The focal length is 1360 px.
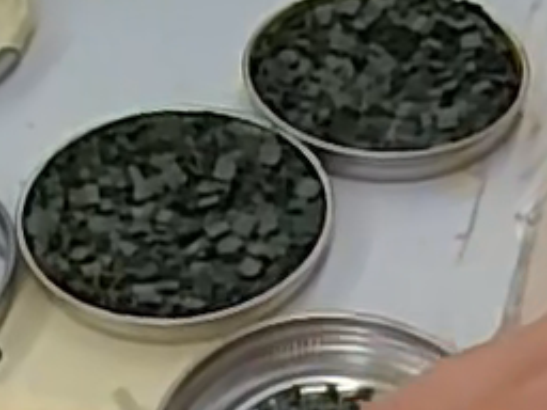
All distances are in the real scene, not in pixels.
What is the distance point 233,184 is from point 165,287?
0.134 ft

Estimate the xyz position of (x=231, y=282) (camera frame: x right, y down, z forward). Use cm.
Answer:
(-1.0, 1.9, 32.9)

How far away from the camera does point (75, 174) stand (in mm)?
365

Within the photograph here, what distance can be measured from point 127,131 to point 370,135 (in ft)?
0.218

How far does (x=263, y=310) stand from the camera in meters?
0.324

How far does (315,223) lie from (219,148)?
3.9 cm

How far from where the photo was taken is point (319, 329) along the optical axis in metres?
0.320

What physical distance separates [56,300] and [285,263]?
0.186 feet

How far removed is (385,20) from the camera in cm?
40.8

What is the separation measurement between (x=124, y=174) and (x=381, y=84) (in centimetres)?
8.0

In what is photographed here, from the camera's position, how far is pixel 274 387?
0.315 m

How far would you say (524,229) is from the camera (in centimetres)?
35.6

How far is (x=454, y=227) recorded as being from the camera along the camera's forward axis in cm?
35.9

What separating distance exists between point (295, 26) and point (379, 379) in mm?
131

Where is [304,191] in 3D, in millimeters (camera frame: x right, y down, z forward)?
(8, -4, 354)

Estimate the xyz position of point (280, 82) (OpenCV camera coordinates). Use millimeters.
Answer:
(2, -35, 390)

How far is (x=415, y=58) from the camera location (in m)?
0.397

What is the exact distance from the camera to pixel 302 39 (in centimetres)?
40.4
